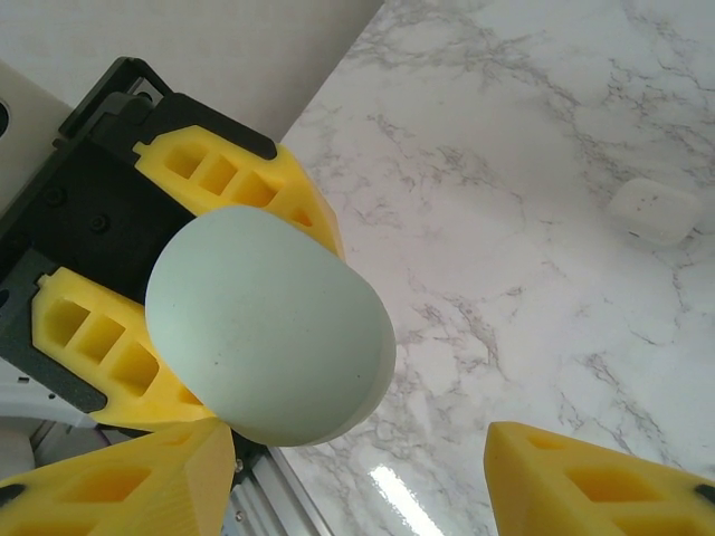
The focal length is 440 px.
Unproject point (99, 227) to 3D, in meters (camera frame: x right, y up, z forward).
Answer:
(-0.080, 0.014, 0.137)

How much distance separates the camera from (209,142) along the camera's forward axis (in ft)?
0.396

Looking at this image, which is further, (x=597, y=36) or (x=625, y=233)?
(x=597, y=36)

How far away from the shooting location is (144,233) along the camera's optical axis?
147 mm

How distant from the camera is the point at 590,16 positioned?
460 mm

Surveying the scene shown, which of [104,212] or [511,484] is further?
[104,212]

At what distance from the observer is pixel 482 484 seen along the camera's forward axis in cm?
34.5

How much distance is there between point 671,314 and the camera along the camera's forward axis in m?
0.318

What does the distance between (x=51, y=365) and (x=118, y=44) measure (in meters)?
0.599

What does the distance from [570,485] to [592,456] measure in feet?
0.039

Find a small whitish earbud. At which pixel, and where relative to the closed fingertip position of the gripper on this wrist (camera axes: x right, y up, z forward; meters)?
(658,208), offset (0.228, 0.083, 0.238)

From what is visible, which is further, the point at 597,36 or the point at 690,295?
the point at 597,36

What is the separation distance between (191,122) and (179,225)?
43 millimetres

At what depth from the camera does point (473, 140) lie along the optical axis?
0.484 m

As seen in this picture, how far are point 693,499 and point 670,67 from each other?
0.457 metres

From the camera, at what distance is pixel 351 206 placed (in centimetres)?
55.0

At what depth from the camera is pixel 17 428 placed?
0.563 meters

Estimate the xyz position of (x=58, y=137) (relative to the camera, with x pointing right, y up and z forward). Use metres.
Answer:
(-0.092, 0.041, 0.135)
